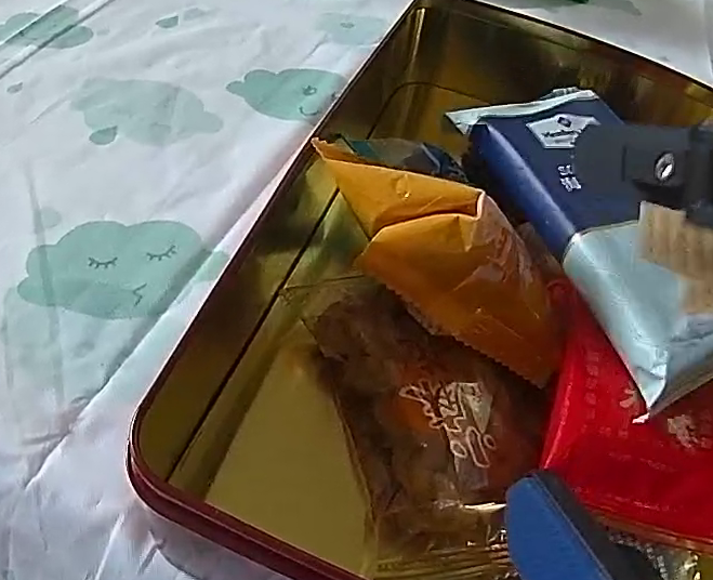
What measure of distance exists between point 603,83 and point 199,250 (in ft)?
0.610

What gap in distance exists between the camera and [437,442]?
16.3 cm

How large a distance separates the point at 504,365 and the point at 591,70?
0.154 metres

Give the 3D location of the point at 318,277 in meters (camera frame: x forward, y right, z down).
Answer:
(0.219, -0.012, -0.004)

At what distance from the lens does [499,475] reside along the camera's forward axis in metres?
0.162

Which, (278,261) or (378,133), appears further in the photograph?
(378,133)

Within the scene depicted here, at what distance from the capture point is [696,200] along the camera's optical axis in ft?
0.342

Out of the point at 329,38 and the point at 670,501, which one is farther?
the point at 329,38

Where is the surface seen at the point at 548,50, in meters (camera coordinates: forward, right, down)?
(0.267, 0.085, -0.102)

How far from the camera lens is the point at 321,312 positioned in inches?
7.79

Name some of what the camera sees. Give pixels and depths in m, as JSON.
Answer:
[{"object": "red pack", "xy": [644, 452], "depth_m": 0.155}, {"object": "orange bag", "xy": [454, 258], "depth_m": 0.165}]

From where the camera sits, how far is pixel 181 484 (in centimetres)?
16.7

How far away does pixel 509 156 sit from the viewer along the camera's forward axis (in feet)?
0.668

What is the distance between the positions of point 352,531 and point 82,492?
0.073 metres

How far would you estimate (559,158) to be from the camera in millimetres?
202

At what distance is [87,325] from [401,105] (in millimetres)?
159

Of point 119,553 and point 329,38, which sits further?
point 329,38

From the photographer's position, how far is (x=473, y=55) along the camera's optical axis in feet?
0.919
